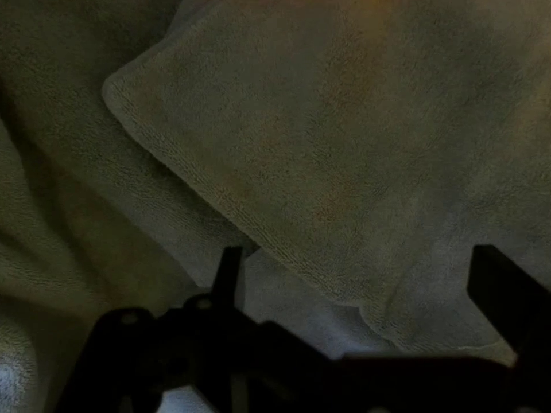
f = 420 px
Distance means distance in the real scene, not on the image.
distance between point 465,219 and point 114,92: 25.6 centimetres.
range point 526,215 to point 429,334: 10.4 centimetres.
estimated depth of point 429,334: 29.8 centimetres.
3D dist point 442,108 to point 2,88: 29.5 centimetres.
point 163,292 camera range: 36.6 centimetres.
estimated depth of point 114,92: 28.2 centimetres.
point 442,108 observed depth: 30.2 centimetres.
